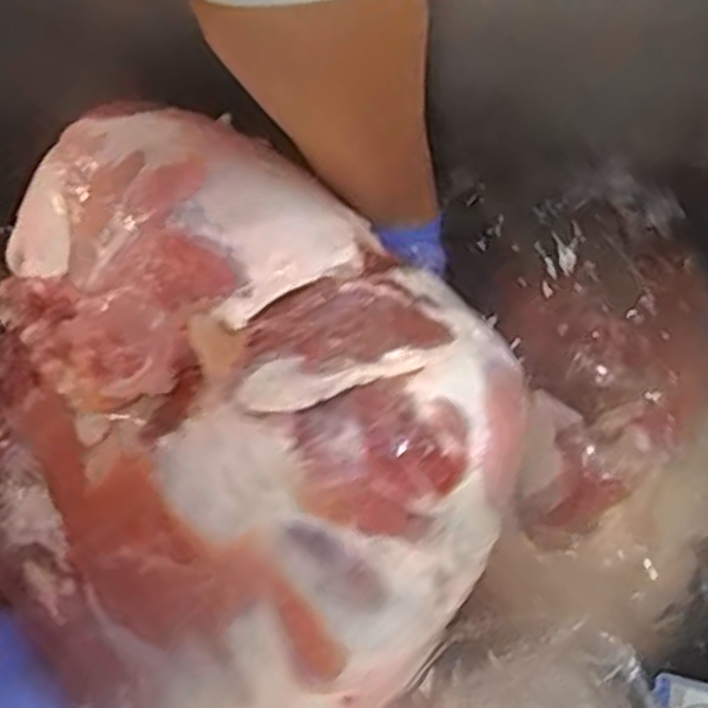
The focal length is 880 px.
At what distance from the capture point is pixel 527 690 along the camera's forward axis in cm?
41.9

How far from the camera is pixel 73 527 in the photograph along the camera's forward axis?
45.9cm

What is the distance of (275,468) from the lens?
0.373 metres

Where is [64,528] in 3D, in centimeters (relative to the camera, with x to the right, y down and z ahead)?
(-15.2, 9.2, 46.9)

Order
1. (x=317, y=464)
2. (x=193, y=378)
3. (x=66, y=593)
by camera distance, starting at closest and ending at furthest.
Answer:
1. (x=317, y=464)
2. (x=193, y=378)
3. (x=66, y=593)

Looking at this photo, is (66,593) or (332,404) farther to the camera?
(66,593)

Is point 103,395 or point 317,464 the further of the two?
point 103,395

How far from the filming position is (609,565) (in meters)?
0.468

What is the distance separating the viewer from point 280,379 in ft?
1.216

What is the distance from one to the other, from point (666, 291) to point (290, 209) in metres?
0.221

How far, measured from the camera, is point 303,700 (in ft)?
1.278

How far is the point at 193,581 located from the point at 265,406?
0.312ft

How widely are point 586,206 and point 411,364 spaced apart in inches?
7.27

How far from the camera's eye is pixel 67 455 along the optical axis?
0.455 m

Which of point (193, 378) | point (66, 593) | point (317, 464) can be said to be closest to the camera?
point (317, 464)

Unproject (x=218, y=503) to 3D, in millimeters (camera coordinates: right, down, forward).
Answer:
(-60, 67, 393)

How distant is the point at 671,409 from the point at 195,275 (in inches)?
10.73

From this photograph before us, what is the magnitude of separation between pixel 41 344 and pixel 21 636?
16.8 centimetres

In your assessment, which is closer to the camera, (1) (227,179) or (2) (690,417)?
(1) (227,179)

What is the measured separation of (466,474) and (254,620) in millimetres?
116

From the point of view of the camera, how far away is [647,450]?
48.5cm

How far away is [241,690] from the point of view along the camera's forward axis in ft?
1.293

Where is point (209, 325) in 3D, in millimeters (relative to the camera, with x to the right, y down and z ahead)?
(-62, -12, 389)
